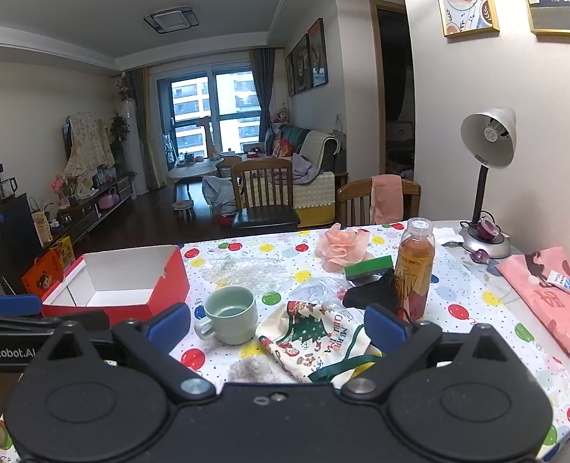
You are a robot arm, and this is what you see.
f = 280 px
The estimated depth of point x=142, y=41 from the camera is 3.1 metres.
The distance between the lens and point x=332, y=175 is 2.2 metres.
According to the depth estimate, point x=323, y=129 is 2.7 metres from the camera.
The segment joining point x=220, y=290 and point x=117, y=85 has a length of 5.1 metres.
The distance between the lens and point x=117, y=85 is 3.8 metres.
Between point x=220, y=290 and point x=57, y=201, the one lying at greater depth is point x=57, y=201.
